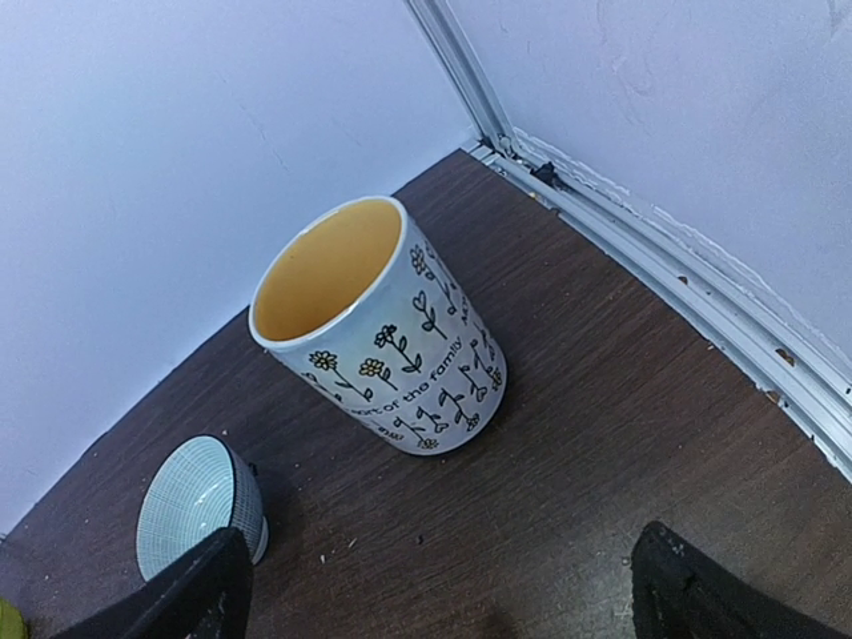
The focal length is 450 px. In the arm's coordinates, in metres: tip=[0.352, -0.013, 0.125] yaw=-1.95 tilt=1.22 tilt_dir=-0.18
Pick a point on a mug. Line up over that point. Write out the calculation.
Mug: pixel (360, 306)
Spot straight below the gripper: (567, 600)
Gap right in the image ≈ -0.031 m
Gap up in the image ≈ 0.091 m
Image right, in the arm's axes = (cos(yaw), sin(yaw)) = (cos(-1.95), sin(-1.95)) = (-0.370, -0.929)
Image up, in the arm's axes = (-sin(yaw), cos(yaw)) = (0.929, -0.370)
Move = gap right × image right + gap up × image up = -0.031 × (-0.370, -0.929) + 0.091 × (0.929, -0.370) = (0.096, -0.005) m
Goal = tip + move = (0.352, -0.013) + (0.096, -0.005) = (0.448, -0.018) m
Length of the move = √(0.096² + (-0.005)²) = 0.096 m
Lined up to begin with (within 0.02 m)? 0.096 ≥ 0.02, so no
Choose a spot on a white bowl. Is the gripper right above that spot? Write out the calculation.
White bowl: pixel (203, 491)
Spot straight below the gripper: (567, 600)
Gap right in the image ≈ -0.238 m
Gap up in the image ≈ 0.078 m
Image right, in the arm's axes = (cos(yaw), sin(yaw)) = (cos(-1.95), sin(-1.95)) = (-0.370, -0.929)
Image up, in the arm's axes = (-sin(yaw), cos(yaw)) = (0.929, -0.370)
Move = gap right × image right + gap up × image up = -0.238 × (-0.370, -0.929) + 0.078 × (0.929, -0.370) = (0.161, 0.192) m
Goal = tip + move = (0.352, -0.013) + (0.161, 0.192) = (0.513, 0.179) m
Length of the move = √(0.161² + 0.192²) = 0.251 m
Lined up (within 0.02 m)? 0.251 ≥ 0.02, so no
